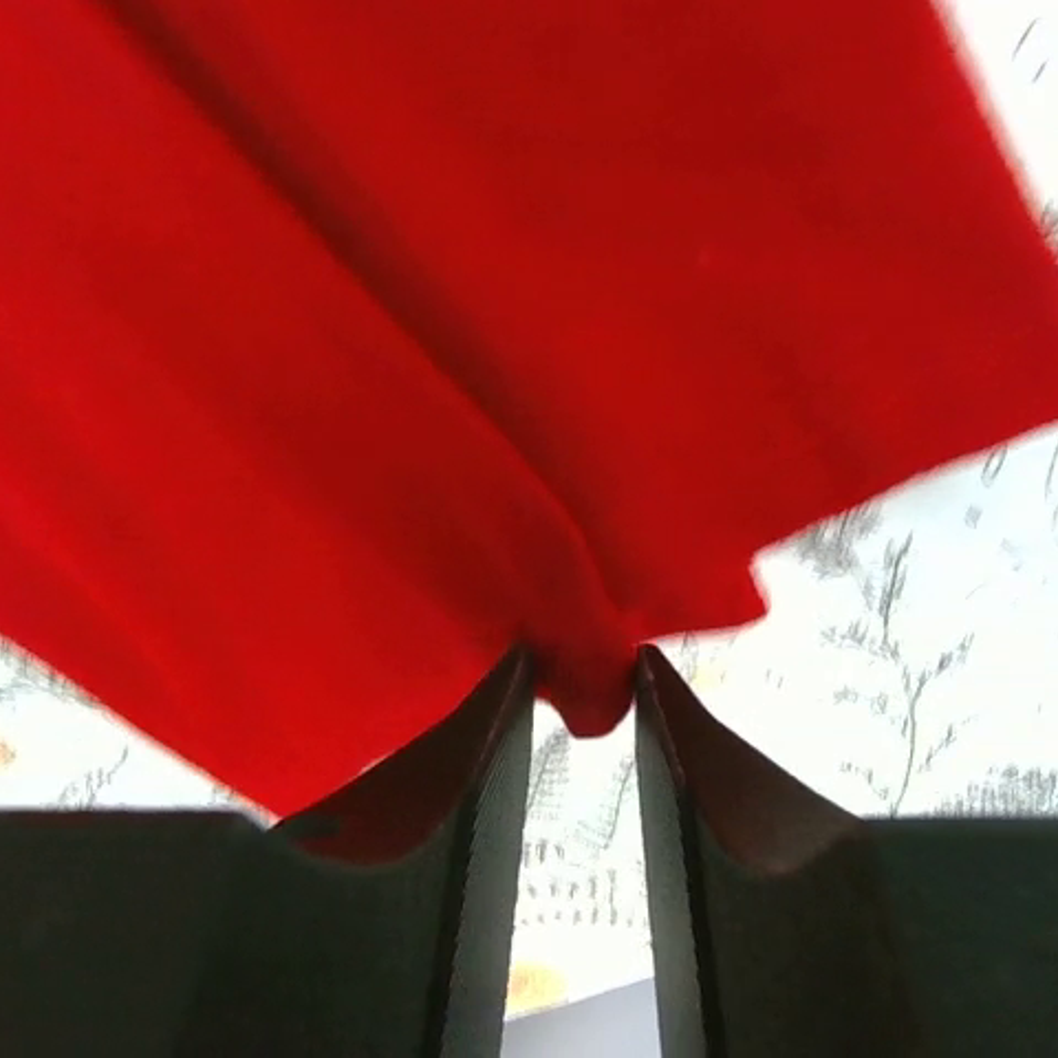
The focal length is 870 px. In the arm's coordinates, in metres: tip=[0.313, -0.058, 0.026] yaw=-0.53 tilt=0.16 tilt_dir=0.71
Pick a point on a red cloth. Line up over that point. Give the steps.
Red cloth: pixel (344, 347)
Spot straight below the gripper: (578, 631)
Error right in the picture ~ -0.033 m
Error up in the picture ~ 0.052 m
Picture right, in the arm's axes = (cos(yaw), sin(yaw)) = (cos(-0.53), sin(-0.53)) = (0.863, -0.506)
Picture up, in the arm's axes = (-sin(yaw), cos(yaw)) = (0.506, 0.863)
Move = error right * picture right + error up * picture up = -0.033 * (0.863, -0.506) + 0.052 * (0.506, 0.863) = (-0.002, 0.062) m
New position = tip + move = (0.313, -0.058) + (-0.002, 0.062) = (0.311, 0.004) m
Distance to move = sqrt((-0.002)**2 + 0.062**2) = 0.062 m
Lined up before the move (within 0.02 m)? 0.062 >= 0.02, so no
